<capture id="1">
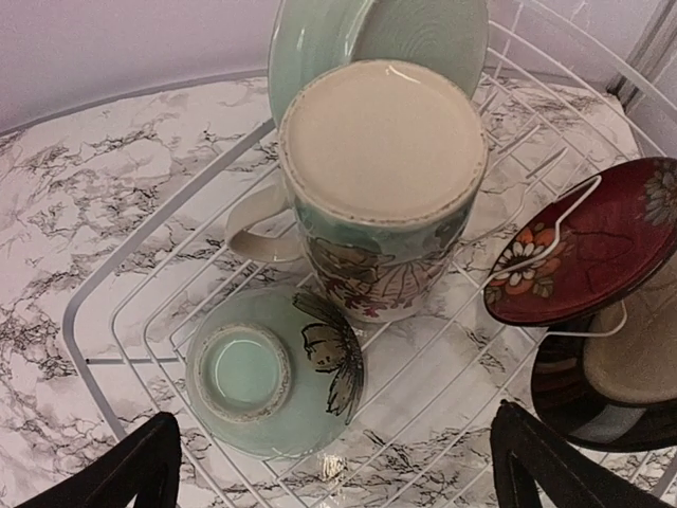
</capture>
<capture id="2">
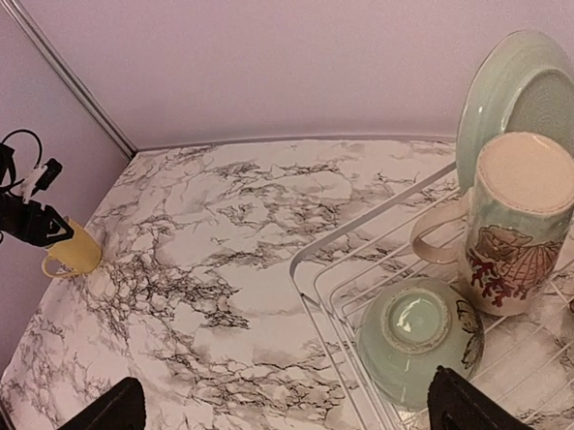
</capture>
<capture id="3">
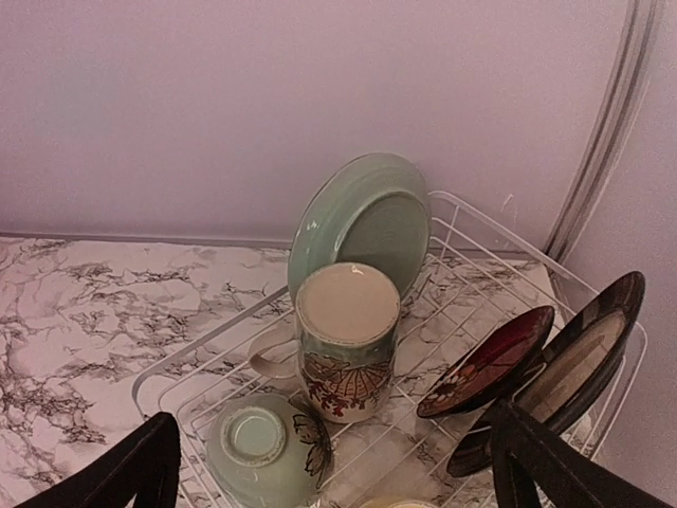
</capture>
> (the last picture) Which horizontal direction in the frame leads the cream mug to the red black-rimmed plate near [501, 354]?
right
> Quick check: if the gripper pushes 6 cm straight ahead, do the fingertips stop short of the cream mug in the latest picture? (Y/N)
Y.
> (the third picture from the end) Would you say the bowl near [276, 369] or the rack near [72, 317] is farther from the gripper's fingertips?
rack
